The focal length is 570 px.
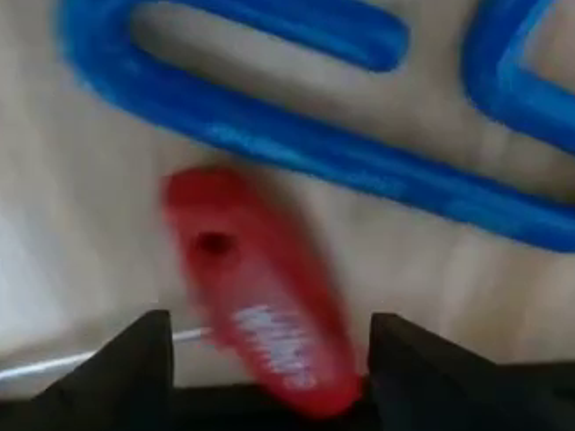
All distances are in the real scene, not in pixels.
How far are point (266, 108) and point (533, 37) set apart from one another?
0.137ft

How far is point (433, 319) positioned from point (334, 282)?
0.030 metres

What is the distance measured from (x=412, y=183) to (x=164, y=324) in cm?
4.9

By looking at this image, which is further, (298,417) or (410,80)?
(298,417)

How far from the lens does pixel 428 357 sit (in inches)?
3.34

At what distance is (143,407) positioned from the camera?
0.258 feet

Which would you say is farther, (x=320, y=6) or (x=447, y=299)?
(x=447, y=299)

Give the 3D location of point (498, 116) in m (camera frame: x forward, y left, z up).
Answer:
(0.094, -0.033, 0.015)

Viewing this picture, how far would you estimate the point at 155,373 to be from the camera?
0.085 meters

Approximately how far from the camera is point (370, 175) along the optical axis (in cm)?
9.8

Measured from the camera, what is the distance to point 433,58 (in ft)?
0.308

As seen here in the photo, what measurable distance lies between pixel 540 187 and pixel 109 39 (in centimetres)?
8.3

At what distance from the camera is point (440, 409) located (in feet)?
0.262

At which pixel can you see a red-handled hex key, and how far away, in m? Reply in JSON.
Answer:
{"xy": [257, 303], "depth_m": 0.112}

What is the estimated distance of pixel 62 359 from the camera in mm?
143

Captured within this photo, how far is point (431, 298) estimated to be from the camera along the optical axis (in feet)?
0.450

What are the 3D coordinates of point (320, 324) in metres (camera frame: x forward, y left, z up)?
(0.120, -0.007, -0.023)

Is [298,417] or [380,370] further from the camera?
[298,417]
